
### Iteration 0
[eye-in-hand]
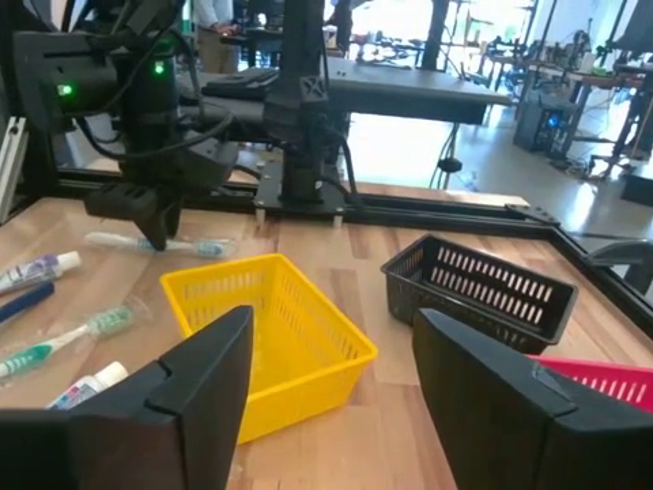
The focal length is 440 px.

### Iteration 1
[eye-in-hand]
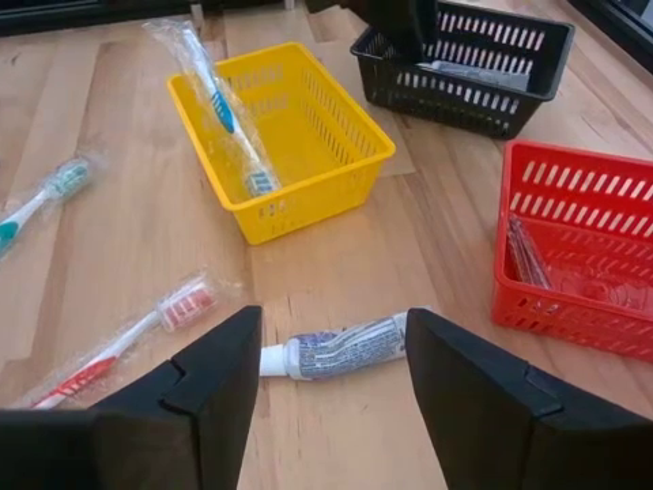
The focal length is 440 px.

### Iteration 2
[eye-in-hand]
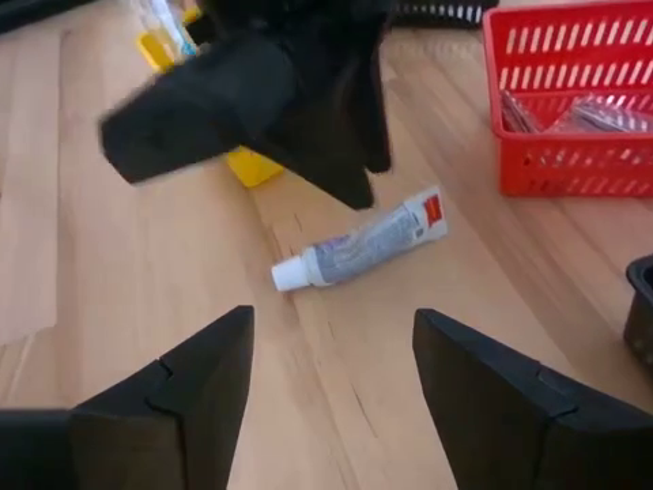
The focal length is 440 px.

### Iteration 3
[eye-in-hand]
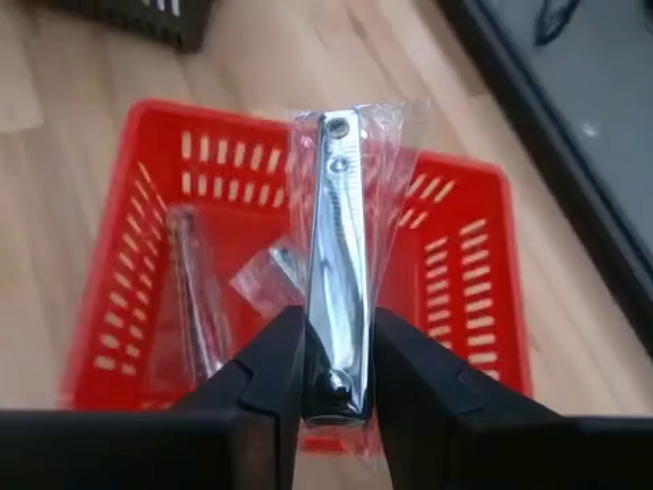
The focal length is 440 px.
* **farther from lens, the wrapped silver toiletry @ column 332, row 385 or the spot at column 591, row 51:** the spot at column 591, row 51
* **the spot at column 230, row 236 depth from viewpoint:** 0.204 m
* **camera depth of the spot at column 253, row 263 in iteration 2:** 0.264 m
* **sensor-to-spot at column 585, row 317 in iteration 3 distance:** 0.247 m
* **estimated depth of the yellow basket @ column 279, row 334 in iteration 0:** 0.392 m
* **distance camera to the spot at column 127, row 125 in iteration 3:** 0.152 m
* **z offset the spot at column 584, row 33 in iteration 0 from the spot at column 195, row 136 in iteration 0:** 3.450 m
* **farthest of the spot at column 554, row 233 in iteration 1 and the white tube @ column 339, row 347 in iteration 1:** the spot at column 554, row 233 in iteration 1
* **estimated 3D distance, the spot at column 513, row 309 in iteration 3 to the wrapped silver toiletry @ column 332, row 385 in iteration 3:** 0.106 m
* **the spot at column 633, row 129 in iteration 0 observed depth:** 3.922 m
